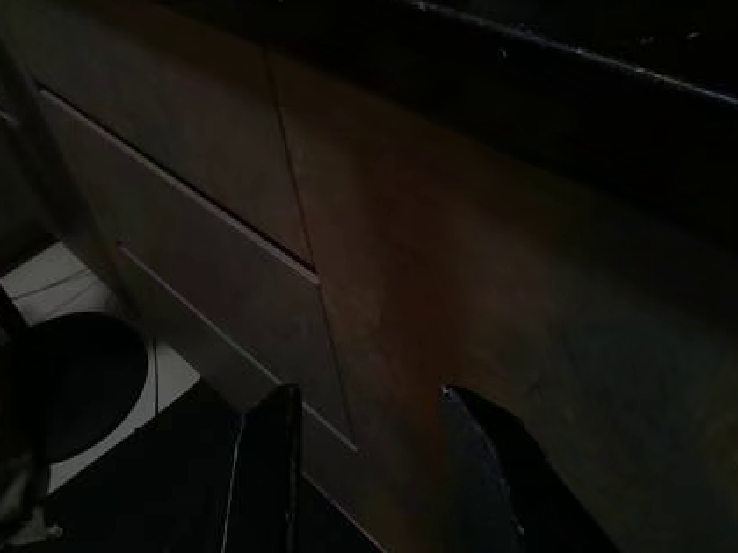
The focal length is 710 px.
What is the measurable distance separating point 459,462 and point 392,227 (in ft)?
0.97

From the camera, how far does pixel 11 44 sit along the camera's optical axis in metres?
0.81

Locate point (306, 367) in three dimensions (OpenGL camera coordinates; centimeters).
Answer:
(-5.6, -8.2, -62.6)

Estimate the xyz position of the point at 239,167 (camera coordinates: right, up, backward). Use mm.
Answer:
(-92, 78, -502)

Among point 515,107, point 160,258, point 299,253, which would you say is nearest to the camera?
point 515,107

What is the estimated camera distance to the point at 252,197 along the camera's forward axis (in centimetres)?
51.5

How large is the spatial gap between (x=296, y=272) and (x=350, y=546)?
0.42 metres

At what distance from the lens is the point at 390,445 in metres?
0.58

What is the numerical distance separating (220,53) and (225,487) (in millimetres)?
391

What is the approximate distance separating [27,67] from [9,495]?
0.62 metres

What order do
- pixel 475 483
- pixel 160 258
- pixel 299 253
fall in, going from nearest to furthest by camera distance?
pixel 475 483 < pixel 299 253 < pixel 160 258

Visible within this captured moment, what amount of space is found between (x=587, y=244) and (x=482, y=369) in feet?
0.45

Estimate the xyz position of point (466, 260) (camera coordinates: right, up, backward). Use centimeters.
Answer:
(4.8, 0.8, -35.4)

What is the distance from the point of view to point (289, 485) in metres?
0.08

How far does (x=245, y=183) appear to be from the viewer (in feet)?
1.66

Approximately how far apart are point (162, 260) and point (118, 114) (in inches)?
8.94

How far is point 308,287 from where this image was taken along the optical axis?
525 millimetres

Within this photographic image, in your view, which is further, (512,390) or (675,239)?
(512,390)

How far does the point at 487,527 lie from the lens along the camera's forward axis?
8.6 cm

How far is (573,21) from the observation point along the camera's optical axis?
220mm

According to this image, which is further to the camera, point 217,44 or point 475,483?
point 217,44

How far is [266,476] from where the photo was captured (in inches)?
3.19

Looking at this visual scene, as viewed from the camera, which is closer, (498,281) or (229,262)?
(498,281)
